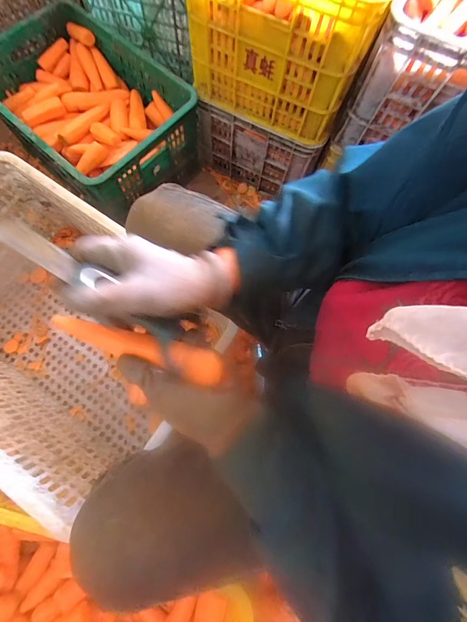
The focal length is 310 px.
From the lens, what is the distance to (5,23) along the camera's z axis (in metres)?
0.77

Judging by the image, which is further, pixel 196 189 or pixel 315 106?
pixel 196 189

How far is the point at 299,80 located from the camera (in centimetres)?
54.0

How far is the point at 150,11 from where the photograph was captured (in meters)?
0.72

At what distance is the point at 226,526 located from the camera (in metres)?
0.38

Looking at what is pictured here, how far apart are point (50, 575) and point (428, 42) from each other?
1.18 meters

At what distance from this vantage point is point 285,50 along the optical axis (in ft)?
1.64

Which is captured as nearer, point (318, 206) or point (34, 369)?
point (318, 206)

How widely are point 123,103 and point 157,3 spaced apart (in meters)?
0.26

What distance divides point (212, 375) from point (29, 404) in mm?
630

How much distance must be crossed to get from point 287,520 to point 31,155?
1249 mm

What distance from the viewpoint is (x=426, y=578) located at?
188 millimetres

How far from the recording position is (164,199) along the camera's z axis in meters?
0.44

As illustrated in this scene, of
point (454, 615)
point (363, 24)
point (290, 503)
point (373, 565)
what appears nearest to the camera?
point (454, 615)

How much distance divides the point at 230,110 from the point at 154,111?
0.885 feet

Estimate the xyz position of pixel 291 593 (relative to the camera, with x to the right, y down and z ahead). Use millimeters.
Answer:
(46, 229, 287)

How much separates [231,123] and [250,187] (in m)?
0.23

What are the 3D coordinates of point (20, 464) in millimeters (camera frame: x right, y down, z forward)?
(-348, 243, 514)

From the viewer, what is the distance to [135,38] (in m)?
0.81

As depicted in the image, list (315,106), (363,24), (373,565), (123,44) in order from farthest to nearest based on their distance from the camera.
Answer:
1. (123,44)
2. (315,106)
3. (363,24)
4. (373,565)

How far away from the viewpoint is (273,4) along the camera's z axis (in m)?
0.46

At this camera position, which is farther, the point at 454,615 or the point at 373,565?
the point at 373,565

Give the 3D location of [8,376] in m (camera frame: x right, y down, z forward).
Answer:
(-0.562, 0.154, 0.759)
